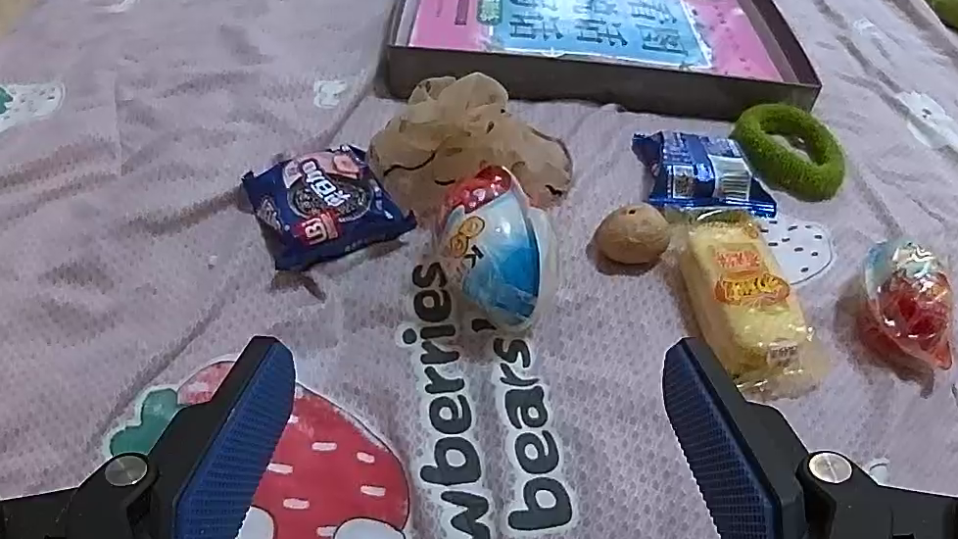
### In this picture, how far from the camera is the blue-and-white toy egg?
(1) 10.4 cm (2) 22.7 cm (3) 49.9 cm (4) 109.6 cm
2

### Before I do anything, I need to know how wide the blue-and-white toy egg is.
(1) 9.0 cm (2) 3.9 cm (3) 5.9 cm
3

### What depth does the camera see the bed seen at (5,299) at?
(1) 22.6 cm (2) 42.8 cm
1

